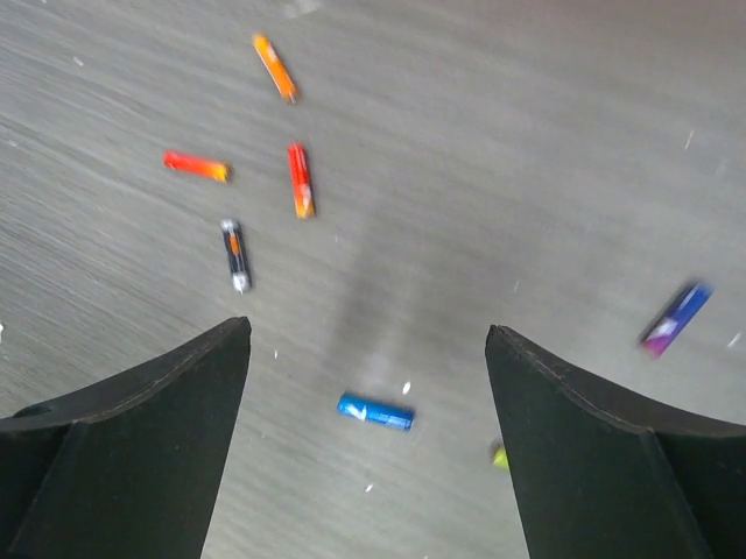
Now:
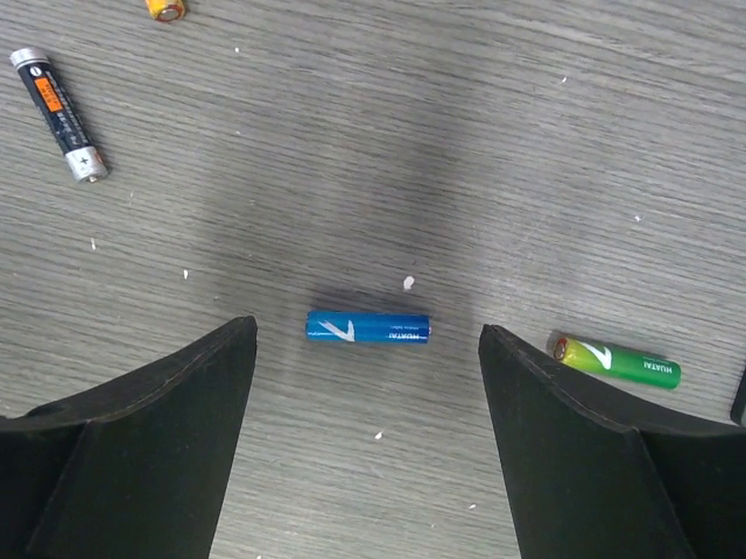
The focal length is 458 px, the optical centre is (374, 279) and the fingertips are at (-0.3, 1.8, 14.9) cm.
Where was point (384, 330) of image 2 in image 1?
[384, 417]
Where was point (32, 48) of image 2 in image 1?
[232, 219]
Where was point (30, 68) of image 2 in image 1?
[229, 230]
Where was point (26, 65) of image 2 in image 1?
[228, 229]
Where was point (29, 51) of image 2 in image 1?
[231, 221]
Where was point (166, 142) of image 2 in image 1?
[286, 280]
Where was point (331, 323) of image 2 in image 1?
[353, 404]
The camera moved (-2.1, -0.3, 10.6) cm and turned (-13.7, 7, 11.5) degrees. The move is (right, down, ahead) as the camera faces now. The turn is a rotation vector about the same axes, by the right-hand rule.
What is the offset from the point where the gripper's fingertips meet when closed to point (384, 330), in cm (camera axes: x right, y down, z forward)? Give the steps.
Match in image 1: (384, 417)
Lens distortion: small
Without the rotation = (384, 417) rotated by (13.7, -7, -11.5) degrees = (344, 305)
Parallax in x = 344 - 384 = -40 px
Pixels from centre = 344 - 374 = -30 px
Depth = (focal length * move right - pixels from centre * move ahead) / parallax = (458 * (-2.1) - (-30) * 10.6) / (-40) = (-961.8 - (-318)) / (-40) = -643.8 / (-40) = 16.1 cm
Right of the camera = (x - centre x) * depth / focal length = (384 - 374) * 16.1 / 458 = 0.4 cm
Down from the camera = (y - centre y) * depth / focal length = (330 - 279) * 16.1 / 458 = 1.8 cm
Offset = (right, down, depth) - fingertips = (0.4, 1.8, 16.1) - (-0.3, 1.8, 14.9) = (0.7, 0.0, 1.2) cm
Between the fingers? maybe
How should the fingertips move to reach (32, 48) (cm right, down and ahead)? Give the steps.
Match in image 1: (232, 219)
Lens distortion: small
Without the rotation = (232, 219) rotated by (13.7, -7, -11.5) degrees = (136, 136)
Parallax in x = 136 - 32 = 104 px
Pixels from centre = 136 - 374 = -238 px
Depth = (focal length * move right - pixels from centre * move ahead) / parallax = (458 * (-2.1) - (-238) * 10.6) / 104 = (-961.8 - (-2522.8)) / 104 = 1561 / 104 = 15.0 cm
Right of the camera ~ -11.4 cm
Down from the camera ~ -7.7 cm
Offset = (right, down, depth) - fingertips = (-11.4, -7.7, 15.0) - (-0.3, 1.8, 14.9) = (-11.1, -9.5, 0.1) cm
Between the fingers? no
